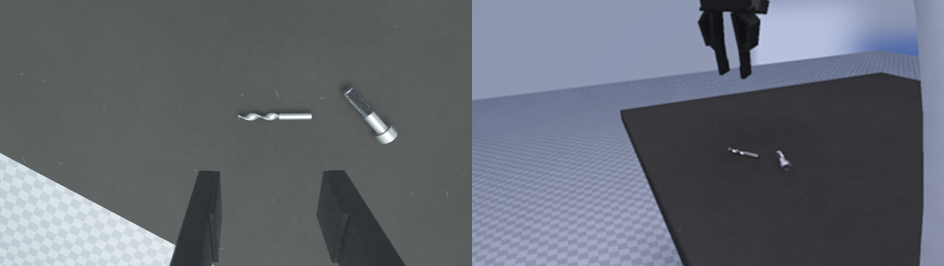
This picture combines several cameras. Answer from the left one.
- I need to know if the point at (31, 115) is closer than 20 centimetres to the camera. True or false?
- false
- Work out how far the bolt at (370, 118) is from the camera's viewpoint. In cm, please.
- 22.2 centimetres
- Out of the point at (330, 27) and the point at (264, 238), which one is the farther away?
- the point at (264, 238)
